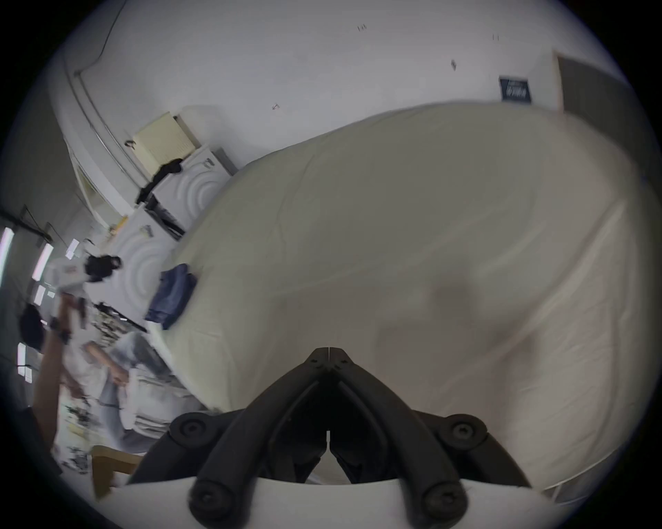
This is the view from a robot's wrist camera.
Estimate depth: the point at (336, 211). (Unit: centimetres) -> 35.5 centimetres.
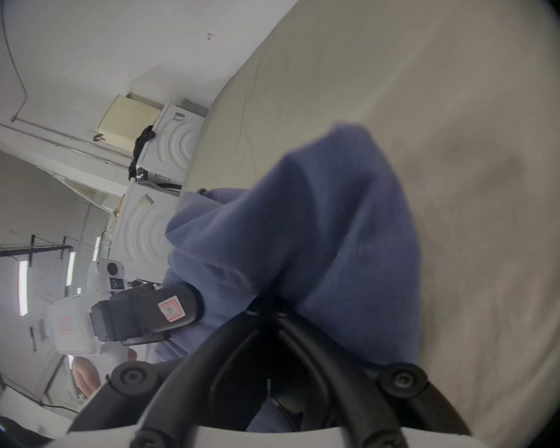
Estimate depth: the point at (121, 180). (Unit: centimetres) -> 155.8 centimetres.
